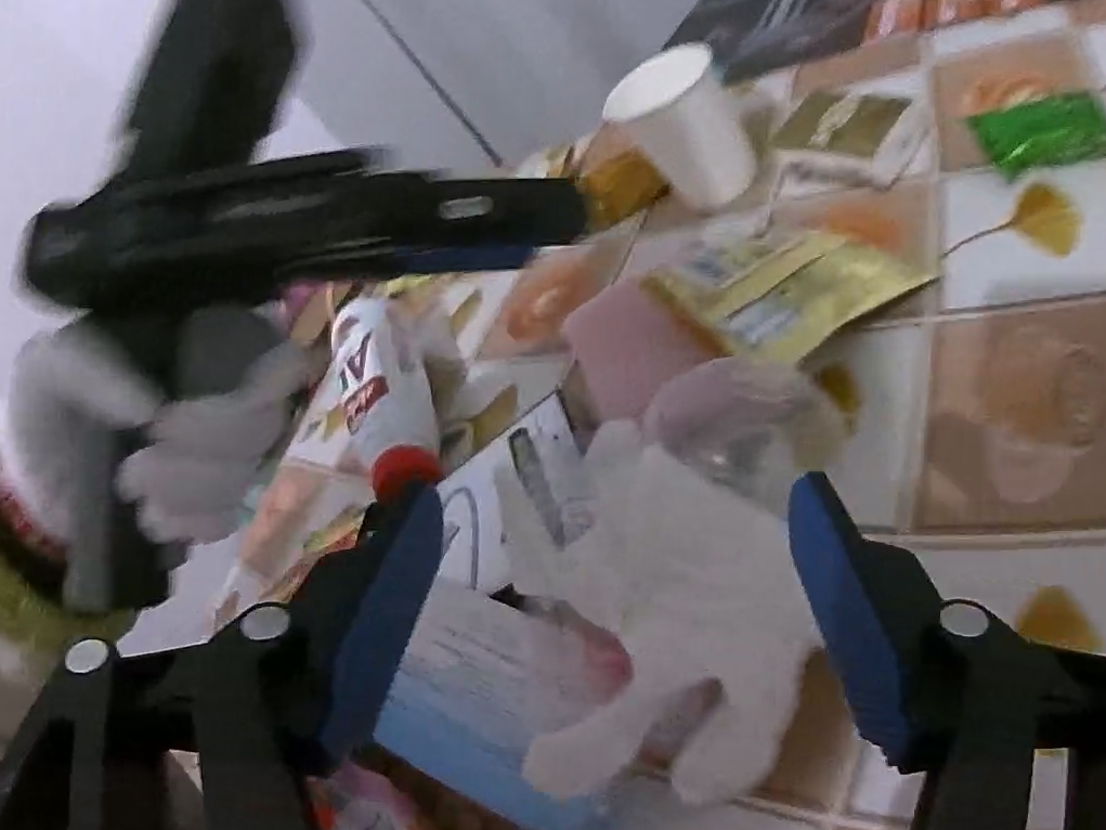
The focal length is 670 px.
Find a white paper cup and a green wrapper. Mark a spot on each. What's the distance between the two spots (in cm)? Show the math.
White paper cup: pixel (671, 104), depth ≈ 35.0 cm
Green wrapper: pixel (1068, 129), depth ≈ 25.4 cm
Offset across the image ≈ 18.6 cm
Depth offset = 35.0 − 25.4 = 9.6 cm
Distance = √(offset across the image² + depth offset²) = √(18.6² + 9.6²) = 20.9 cm
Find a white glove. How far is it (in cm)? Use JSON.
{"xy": [75, 388], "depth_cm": 13.5}
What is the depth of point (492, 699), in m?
0.197
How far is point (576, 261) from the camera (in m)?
0.460
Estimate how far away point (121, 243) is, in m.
0.132
